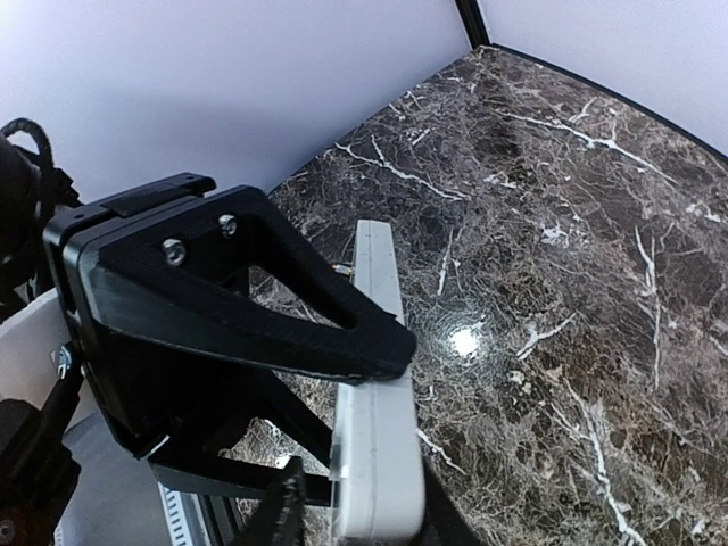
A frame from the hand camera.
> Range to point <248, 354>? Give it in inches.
3.3 in
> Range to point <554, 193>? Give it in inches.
15.8 in
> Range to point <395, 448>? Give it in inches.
2.7 in
